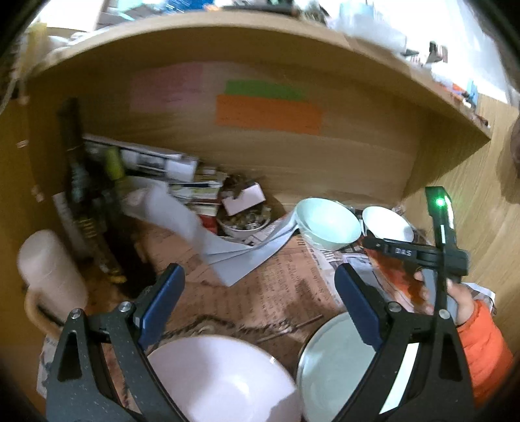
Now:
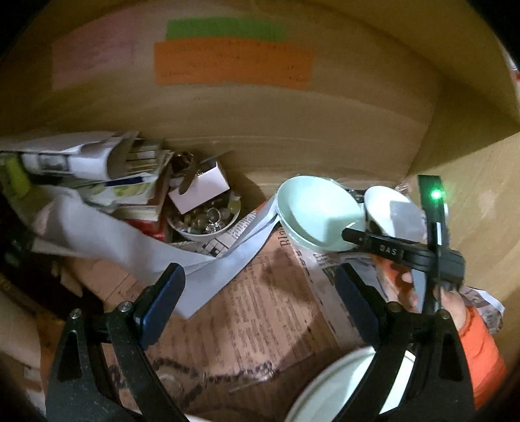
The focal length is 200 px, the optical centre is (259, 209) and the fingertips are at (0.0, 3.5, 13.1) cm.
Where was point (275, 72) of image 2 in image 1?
[298, 123]
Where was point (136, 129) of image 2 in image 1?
[197, 154]
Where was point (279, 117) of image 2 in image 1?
[299, 154]
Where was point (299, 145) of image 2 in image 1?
[313, 174]
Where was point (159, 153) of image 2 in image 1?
[216, 172]
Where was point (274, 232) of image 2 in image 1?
[293, 236]
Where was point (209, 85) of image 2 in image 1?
[252, 129]
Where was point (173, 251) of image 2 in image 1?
[221, 241]
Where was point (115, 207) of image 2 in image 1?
[189, 201]
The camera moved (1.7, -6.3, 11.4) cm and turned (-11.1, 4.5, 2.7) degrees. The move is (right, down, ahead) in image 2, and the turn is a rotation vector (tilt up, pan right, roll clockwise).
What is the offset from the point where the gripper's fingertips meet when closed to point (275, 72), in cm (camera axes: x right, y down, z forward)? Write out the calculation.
Match in image 1: (298, 123)
Lens distortion: too large to triangulate
Estimated depth ≈ 23.1 cm
Right of the camera ≈ 2.3 cm
Down from the camera ≈ -19.2 cm
Offset = (right, down, depth) − fingertips = (2.3, -19.2, 23.1) − (0.0, 3.5, 13.1) = (2.3, -22.7, 10.0) cm
If I closed now, would that point be between the fingertips? no
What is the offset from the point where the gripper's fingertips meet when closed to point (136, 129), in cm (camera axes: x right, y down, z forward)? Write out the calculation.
Match in image 1: (197, 154)
Lens distortion: too large to triangulate
Estimated depth ≈ 24.0 cm
Right of the camera ≈ -18.4 cm
Down from the camera ≈ -12.1 cm
Offset = (right, down, depth) − fingertips = (-18.4, -12.1, 24.0) − (0.0, 3.5, 13.1) = (-18.4, -15.6, 10.9) cm
If I closed now, would that point be between the fingertips? no
